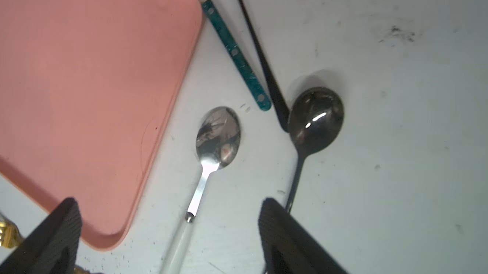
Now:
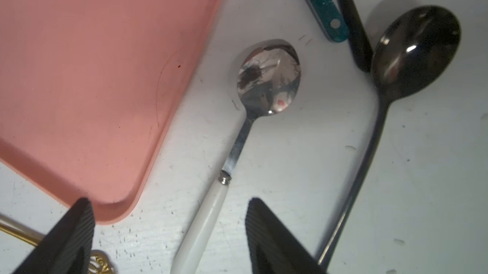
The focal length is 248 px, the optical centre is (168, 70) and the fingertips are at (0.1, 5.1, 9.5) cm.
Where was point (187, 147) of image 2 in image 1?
[163, 191]
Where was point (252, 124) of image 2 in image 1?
[209, 173]
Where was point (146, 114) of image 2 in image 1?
[134, 164]
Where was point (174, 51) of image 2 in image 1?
[152, 117]
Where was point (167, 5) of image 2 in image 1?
[147, 82]
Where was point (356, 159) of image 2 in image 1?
[285, 201]
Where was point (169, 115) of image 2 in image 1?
[149, 165]
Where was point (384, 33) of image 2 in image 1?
[293, 105]
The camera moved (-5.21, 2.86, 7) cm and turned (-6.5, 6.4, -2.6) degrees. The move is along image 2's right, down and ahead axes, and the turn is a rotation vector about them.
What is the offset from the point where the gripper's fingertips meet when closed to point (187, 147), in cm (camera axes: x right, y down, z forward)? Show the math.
In image 1: (163, 191)
Lens distortion: small
Without the rotation = (163, 191) rotated by (6.5, -6.4, 2.6) degrees = (131, 158)
Parallax in x = 131 - 187 = -56 px
Pixels from centre = 131 - 168 = -37 px
Depth = (focal length * move right - pixels from centre * move ahead) / parallax = (248 * (-5.21) - (-37) * 7) / (-56) = (-1292.08 - (-259)) / (-56) = -1033.08 / (-56) = 18.4 cm
Right of the camera ~ 1.4 cm
Down from the camera ~ 5.4 cm
From the fingertips = (right, down, depth) - fingertips = (1.4, 5.4, 18.4) - (0.1, 5.1, 9.5) = (1.3, 0.3, 8.9) cm
If I closed now, would that point be between the fingertips? no
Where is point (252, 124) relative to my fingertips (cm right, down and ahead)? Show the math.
In image 1: (209, 173)
Lens distortion: small
Without the rotation = (209, 173) rotated by (6.5, -6.4, 2.6) degrees = (176, 141)
Parallax in x = 176 - 252 = -76 px
Pixels from centre = 176 - 168 = 8 px
Depth = (focal length * move right - pixels from centre * move ahead) / parallax = (248 * (-5.21) - 8 * 7) / (-76) = (-1292.08 - 56) / (-76) = -1348.08 / (-76) = 17.7 cm
Right of the camera ~ 6.1 cm
Down from the camera ~ 3.6 cm
From the fingertips = (right, down, depth) - fingertips = (6.1, 3.6, 17.7) - (0.1, 5.1, 9.5) = (6.0, -1.5, 8.2) cm
If I closed now, would that point be between the fingertips? no
